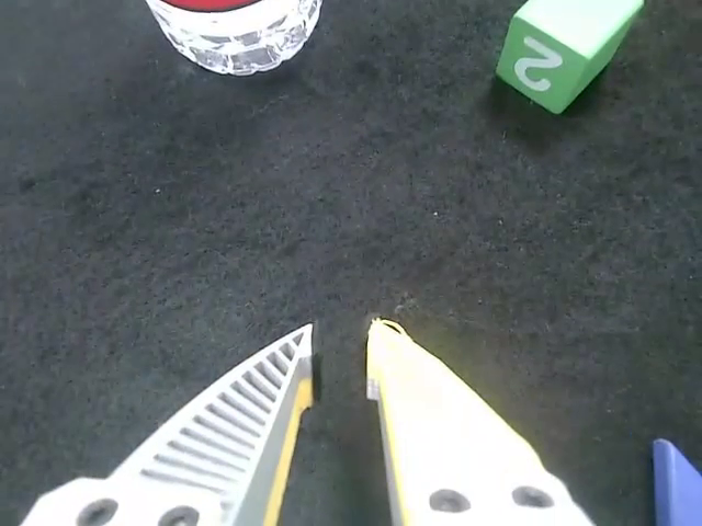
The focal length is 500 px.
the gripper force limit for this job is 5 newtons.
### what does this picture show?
a two-fingered gripper reaches over a dark surface with a green block, part of a clear faceted container with something red in it, and a bit of something blue around the edges.

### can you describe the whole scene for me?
a gripper with two pale, pointed fingers comes in from the bottom, over a dark, slightly speckled surface. a green block with a number on it sits at the top right, and a clear faceted container with something red inside is cut off at the top left. part of a blue object pokes in at the lower right.

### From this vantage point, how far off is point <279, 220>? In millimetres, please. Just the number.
162

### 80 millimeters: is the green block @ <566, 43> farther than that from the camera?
Yes

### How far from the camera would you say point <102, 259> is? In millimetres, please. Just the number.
162

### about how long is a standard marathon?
about 42 kilometres

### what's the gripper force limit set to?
it's set to 5 newtons.

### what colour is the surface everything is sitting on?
it's a dark, nearly black colour.

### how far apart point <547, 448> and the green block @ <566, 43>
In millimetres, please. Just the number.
115

